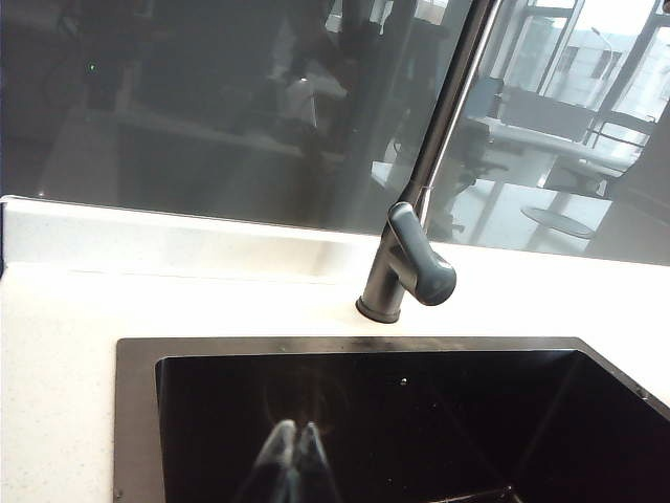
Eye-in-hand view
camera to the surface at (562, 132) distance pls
59 cm.

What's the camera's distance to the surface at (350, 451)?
46 cm.

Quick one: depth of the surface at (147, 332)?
37 cm.

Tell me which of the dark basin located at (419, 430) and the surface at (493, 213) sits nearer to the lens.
The dark basin located at (419, 430).

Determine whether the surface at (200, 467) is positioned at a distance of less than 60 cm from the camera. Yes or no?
Yes.

